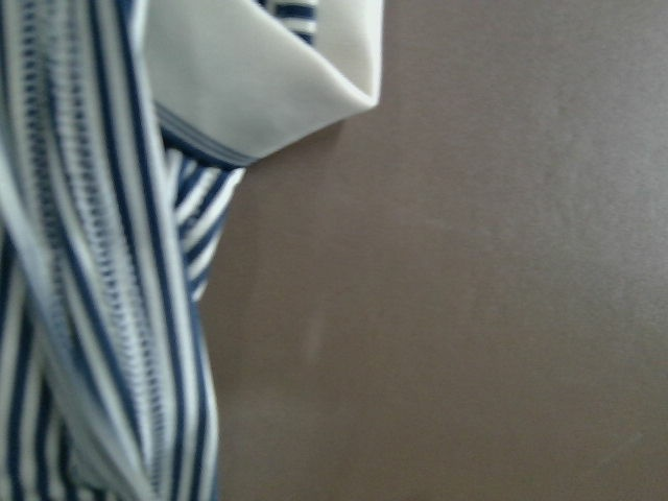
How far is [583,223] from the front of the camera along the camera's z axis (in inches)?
6.98

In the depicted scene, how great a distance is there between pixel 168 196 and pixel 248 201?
0.025m

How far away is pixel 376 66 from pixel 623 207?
0.375 ft

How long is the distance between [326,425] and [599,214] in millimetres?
125

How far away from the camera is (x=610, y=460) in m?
0.198

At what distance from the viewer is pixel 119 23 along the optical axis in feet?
0.368

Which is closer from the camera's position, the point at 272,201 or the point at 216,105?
the point at 216,105

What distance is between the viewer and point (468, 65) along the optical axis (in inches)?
6.11

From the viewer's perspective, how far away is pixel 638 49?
17.4 cm

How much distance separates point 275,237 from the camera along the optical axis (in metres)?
0.144

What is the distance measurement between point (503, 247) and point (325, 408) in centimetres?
8.2

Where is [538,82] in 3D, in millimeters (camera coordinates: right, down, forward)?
(69, -56, 164)

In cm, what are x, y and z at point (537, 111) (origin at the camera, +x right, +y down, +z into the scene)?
(6.9, -4.7, 16.5)

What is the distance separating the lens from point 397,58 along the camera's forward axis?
0.486 feet

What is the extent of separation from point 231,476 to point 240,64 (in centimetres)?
12.2

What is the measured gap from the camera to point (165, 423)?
128 millimetres

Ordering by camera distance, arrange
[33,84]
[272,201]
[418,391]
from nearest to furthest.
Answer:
[33,84] → [272,201] → [418,391]

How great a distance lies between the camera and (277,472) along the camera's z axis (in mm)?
155

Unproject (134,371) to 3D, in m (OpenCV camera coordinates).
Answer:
(-0.051, 0.031, 0.123)

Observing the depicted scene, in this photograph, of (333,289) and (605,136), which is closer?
(333,289)

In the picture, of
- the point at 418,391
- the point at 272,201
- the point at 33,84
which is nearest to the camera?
the point at 33,84

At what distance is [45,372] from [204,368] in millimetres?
39

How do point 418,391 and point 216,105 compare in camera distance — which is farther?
point 418,391
